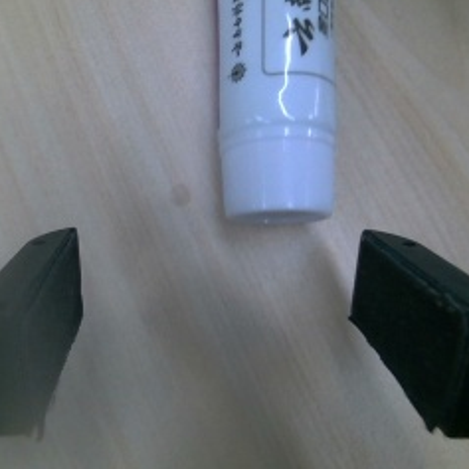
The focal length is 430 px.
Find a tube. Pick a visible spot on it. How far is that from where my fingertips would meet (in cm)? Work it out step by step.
Where the fingertips would meet: at (213, 256), depth: about 11.2 cm
Tube: at (276, 103), depth: about 10.8 cm
Ahead = object depth - fingertip depth = 10.8 - 11.2 = -0.4 cm
Right of the fingertips: about 1.5 cm
Down from the fingertips: about -3.9 cm
Straight-line distance = sqrt(ahead^2 + right^2 + down^2) = sqrt((-0.4)^2 + 1.5^2 + (-3.9)^2) = 4.2 cm
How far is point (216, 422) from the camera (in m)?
0.12
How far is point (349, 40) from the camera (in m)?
0.13
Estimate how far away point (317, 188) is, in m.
0.11
